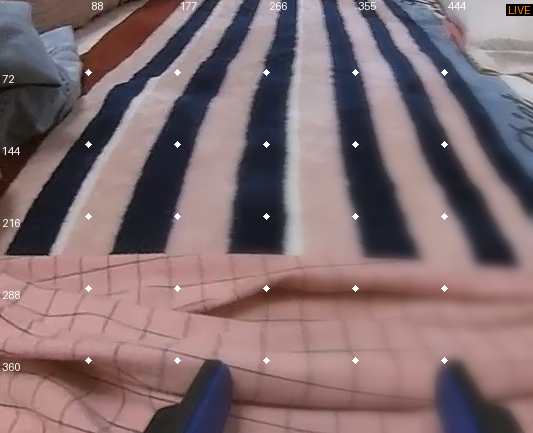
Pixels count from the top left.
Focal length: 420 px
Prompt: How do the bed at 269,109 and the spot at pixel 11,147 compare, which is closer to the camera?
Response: spot at pixel 11,147

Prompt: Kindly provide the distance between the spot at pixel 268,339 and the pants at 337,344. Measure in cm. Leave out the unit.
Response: 2.5

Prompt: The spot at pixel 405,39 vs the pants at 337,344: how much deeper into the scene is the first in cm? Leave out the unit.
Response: 41.1

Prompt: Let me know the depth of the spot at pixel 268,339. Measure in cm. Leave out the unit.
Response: 14.2

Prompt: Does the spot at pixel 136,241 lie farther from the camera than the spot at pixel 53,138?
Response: No

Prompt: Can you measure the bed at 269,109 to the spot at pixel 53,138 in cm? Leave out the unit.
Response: 18.6

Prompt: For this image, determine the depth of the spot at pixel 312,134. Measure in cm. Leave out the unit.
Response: 31.6

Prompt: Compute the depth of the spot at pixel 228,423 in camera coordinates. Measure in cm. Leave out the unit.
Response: 12.1

